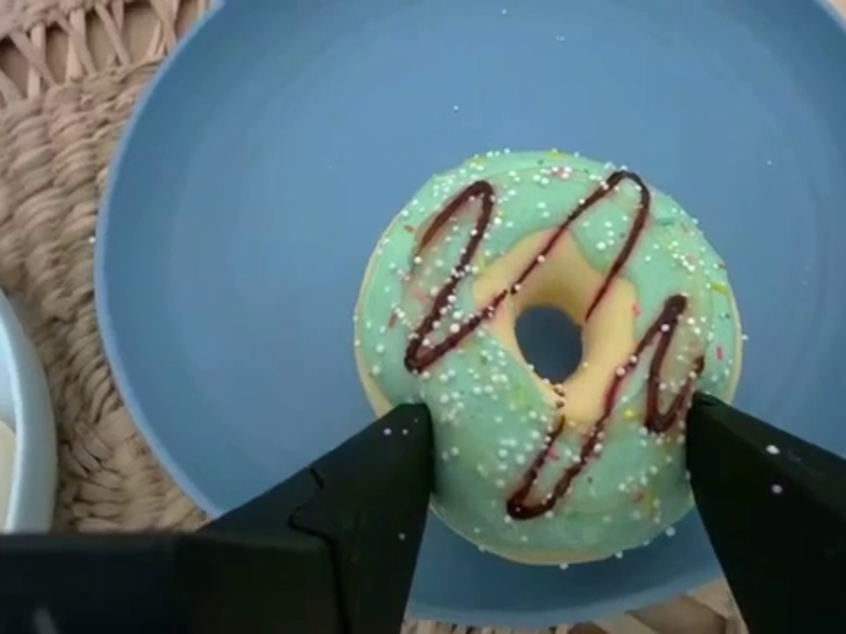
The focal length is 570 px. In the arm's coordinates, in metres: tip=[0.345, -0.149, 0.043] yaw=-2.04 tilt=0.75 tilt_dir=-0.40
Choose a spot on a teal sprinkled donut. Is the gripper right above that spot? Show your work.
Teal sprinkled donut: pixel (531, 229)
Where the gripper would land: (561, 417)
Offset right in the image ≈ -0.004 m
Offset up in the image ≈ 0.030 m
Image right, in the arm's axes = (cos(yaw), sin(yaw)) = (cos(-2.04), sin(-2.04)) = (-0.452, -0.892)
Image up, in the arm's axes = (-sin(yaw), cos(yaw)) = (0.892, -0.452)
Move = offset right * image right + offset up * image up = -0.004 * (-0.452, -0.892) + 0.030 * (0.892, -0.452) = (0.029, -0.010) m
Goal = tip + move = (0.345, -0.149) + (0.029, -0.010) = (0.374, -0.159) m
Distance to move = sqrt(0.029^2 + (-0.010)^2) = 0.031 m
Lined up (within 0.02 m)? 0.031 >= 0.02, so no
